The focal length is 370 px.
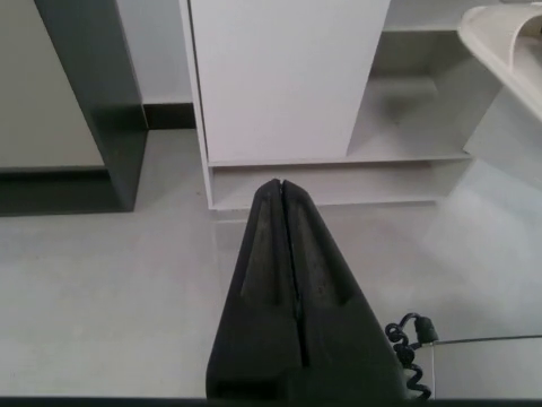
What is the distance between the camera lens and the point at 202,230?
74.2 centimetres

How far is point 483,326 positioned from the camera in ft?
2.131

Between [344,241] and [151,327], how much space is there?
39.8 cm

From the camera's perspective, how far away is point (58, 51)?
47.7cm

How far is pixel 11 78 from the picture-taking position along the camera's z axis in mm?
496

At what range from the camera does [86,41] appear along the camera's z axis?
1.821 feet

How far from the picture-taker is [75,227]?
729mm

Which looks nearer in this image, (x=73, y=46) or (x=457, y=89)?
(x=73, y=46)

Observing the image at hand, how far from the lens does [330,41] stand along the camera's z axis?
0.504 meters

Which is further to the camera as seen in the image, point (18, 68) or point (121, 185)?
point (121, 185)

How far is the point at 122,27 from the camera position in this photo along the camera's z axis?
72.8 cm

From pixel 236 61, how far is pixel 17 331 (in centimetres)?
57.2

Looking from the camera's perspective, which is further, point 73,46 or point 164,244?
point 164,244

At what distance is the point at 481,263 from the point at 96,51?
2.612ft

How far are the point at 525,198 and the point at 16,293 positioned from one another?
3.466 feet

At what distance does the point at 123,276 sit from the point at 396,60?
0.721 metres

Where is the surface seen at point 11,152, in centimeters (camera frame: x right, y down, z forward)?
(-43.5, -8.6, 59.5)

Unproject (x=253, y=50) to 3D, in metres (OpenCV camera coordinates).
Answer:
(-0.024, -0.208, 0.503)

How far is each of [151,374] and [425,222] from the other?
0.601 metres

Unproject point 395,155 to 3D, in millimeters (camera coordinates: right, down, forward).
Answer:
(229, -88, 691)

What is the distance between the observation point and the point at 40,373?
1.841 ft
